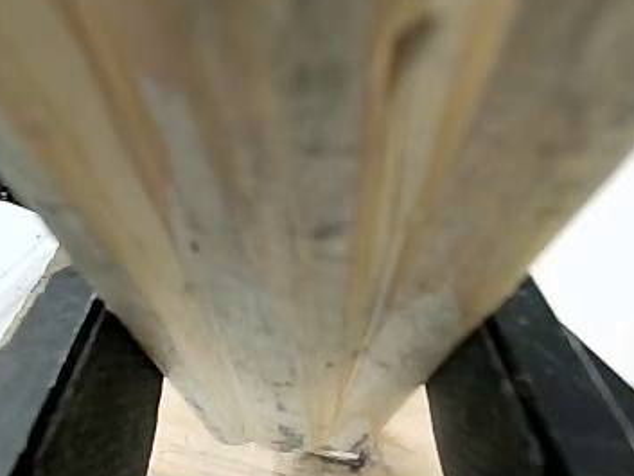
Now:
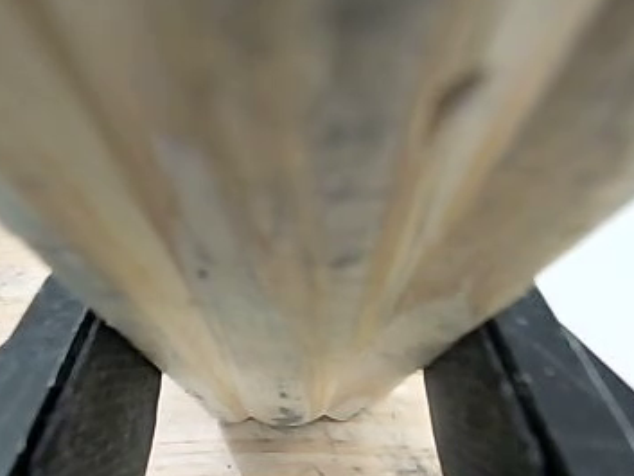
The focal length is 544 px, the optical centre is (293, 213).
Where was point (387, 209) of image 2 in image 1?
moved
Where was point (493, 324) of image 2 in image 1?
on the gripper
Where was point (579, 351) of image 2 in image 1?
on the gripper
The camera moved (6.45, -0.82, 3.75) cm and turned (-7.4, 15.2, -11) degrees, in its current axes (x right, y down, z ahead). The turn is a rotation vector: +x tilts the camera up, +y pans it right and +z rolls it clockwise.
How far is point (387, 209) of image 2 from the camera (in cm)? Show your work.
In image 1: it moved, so can't triangulate
Depth ≈ 5.2 cm
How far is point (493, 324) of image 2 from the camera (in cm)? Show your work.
In image 1: it moves with the camera, so can't triangulate
Depth ≈ 6.5 cm
